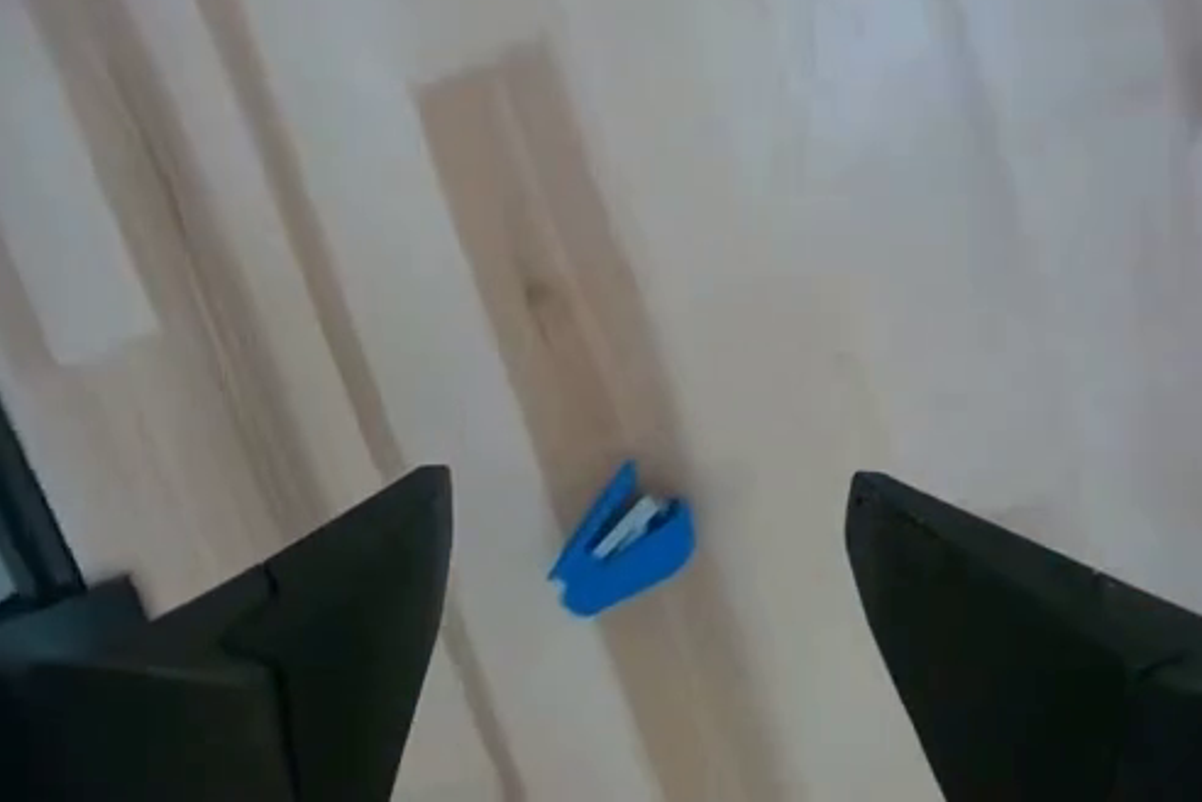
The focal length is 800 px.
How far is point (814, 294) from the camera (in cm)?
20.2
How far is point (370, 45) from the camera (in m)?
0.20
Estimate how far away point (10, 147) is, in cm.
21.0
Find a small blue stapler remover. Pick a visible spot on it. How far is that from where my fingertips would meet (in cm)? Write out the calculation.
Where the fingertips would meet: pixel (660, 503), depth ≈ 10.9 cm
Small blue stapler remover: pixel (629, 548), depth ≈ 20.4 cm
Forward = object depth - fingertip depth = 20.4 - 10.9 = 9.5 cm
Right of the fingertips ≈ 0.1 cm
Down from the fingertips ≈ 2.8 cm
Total distance = √(forward² + right² + down²) = √(9.5² + 0.1² + 2.8²) = 9.9 cm
